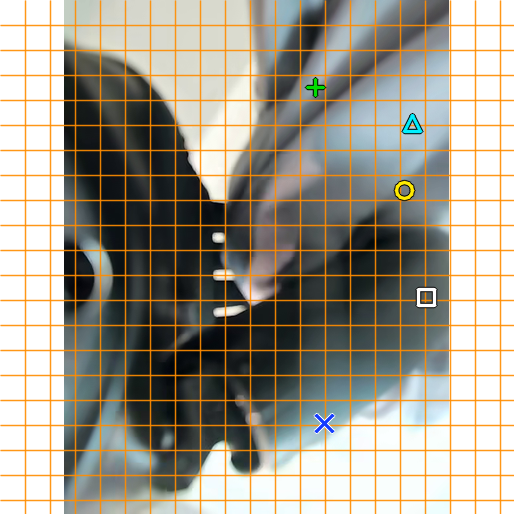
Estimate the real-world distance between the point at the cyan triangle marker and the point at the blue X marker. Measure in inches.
3.6 inches
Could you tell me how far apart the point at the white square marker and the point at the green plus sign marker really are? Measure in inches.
3.1 inches
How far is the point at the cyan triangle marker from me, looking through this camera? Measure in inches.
3.0 inches
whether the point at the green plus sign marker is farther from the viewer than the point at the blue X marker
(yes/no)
yes
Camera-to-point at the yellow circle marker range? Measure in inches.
3.2 inches
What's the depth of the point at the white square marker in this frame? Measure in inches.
3.1 inches
